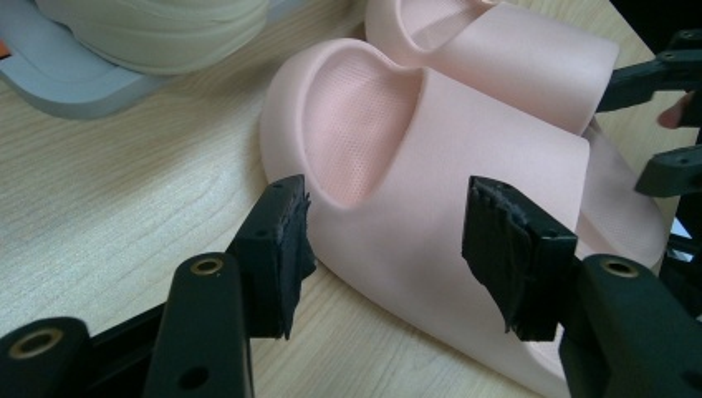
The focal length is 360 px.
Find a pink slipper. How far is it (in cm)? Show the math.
Position in the image: (376, 126)
Edge pixels: (387, 309), (483, 95)
Size in pixels = √((483 − 387)² + (309 − 95)²) = 235 px
Physical size ≈ 10.7 cm
Depth = focal length × physical size ÷ size in pixels = 360 × 10.7 ÷ 235 = 16.4 cm
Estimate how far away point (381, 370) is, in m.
0.16
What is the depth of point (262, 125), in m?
0.16
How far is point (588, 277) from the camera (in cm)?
6.7
